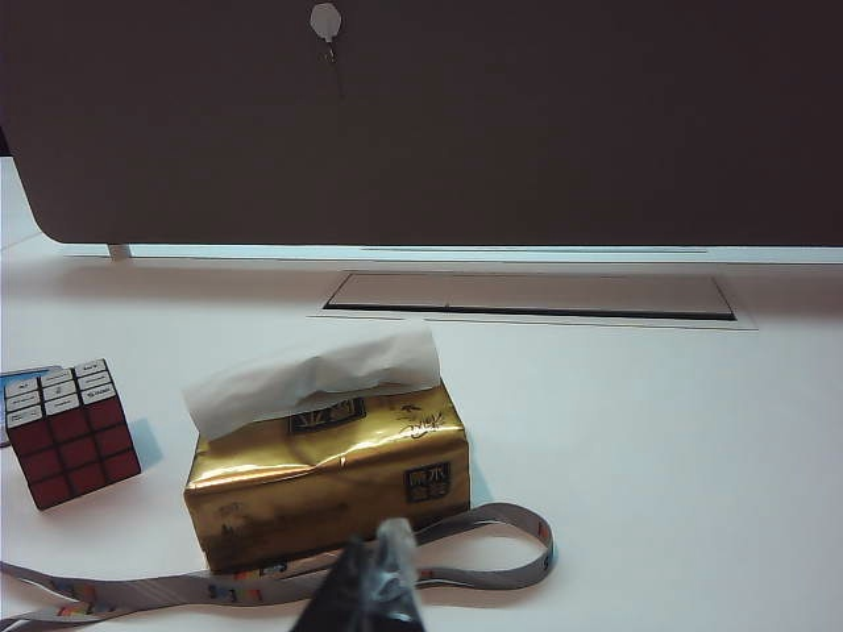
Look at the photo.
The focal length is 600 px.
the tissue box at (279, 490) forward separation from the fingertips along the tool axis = 5.2 inches
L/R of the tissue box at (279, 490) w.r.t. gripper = left
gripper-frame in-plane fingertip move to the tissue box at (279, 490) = 2.5 inches to the left, then 5.3 inches down
